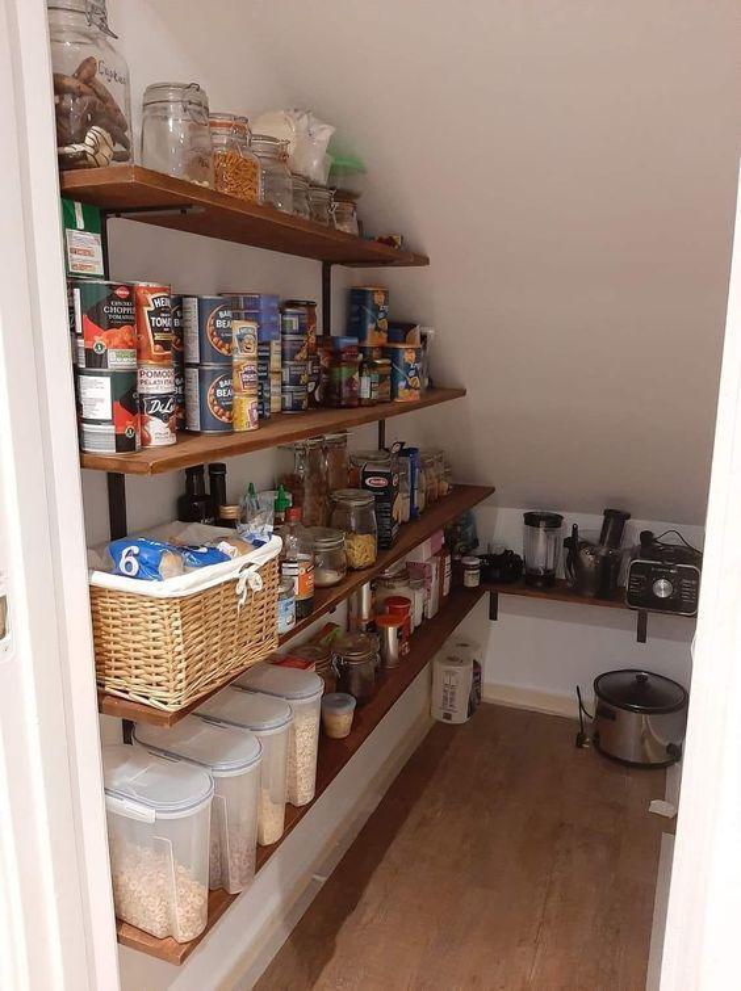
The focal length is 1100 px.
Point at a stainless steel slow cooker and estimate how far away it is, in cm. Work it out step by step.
Location: (639, 717)
Endpoints: (603, 675), (675, 760)
Size in pixels = √((675 − 603)² + (760 − 675)²) = 111 px
Physical size ≈ 28.9 cm
Distance from the camera = focal length × physical size ÷ size in pixels = 1100 × 28.9 ÷ 111 = 286.4 cm
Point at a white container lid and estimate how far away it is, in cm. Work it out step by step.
Location: (202, 744)
Endpoints: (134, 731), (260, 755)
Size in pixels = √((260 − 134)² + (755 − 731)²) = 128 px
Physical size ≈ 19.8 cm
Distance from the camera = focal length × physical size ÷ size in pixels = 1100 × 19.8 ÷ 128 = 170.2 cm
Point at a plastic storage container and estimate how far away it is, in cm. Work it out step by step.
Location: (158, 842)
Endpoints: (142, 750), (179, 941)
Size in pixels = √((179 − 142)² + (941 − 750)²) = 195 px
Physical size ≈ 27.9 cm
Distance from the camera = focal length × physical size ÷ size in pixels = 1100 × 27.9 ÷ 195 = 157.4 cm
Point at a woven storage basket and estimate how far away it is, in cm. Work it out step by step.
Location: (181, 639)
Endpoints: (96, 659), (276, 617)
Size in pixels = √((276 − 96)² + (659 − 617)²) = 185 px
Physical size ≈ 25.0 cm
Distance from the camera = focal length × physical size ÷ size in pixels = 1100 × 25.0 ÷ 185 = 148.6 cm
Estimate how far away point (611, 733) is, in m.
2.86
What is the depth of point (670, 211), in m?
1.99
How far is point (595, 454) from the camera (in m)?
2.75
